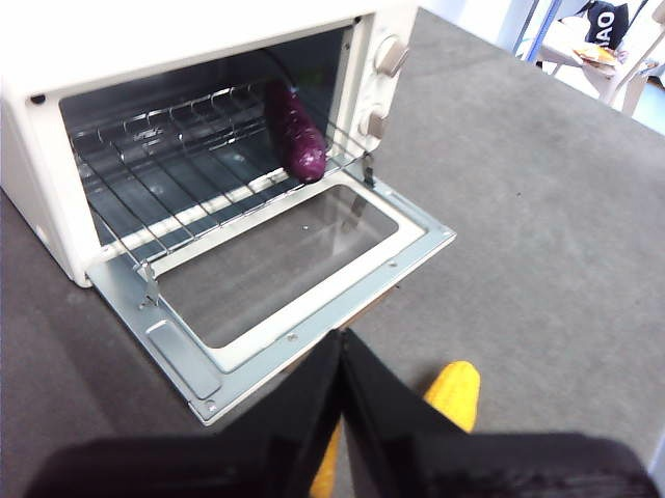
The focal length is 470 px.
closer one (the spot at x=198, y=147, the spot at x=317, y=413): The spot at x=317, y=413
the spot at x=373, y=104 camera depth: 502 millimeters
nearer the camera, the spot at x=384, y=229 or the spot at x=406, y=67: The spot at x=384, y=229
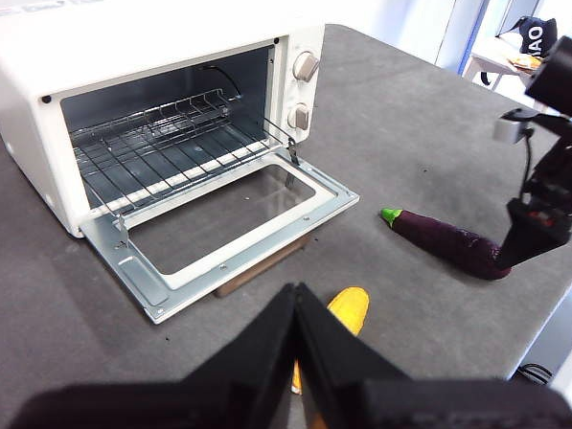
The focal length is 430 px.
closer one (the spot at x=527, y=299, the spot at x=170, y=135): The spot at x=527, y=299
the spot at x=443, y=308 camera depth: 491 millimeters
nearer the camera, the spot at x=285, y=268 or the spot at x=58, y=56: The spot at x=58, y=56
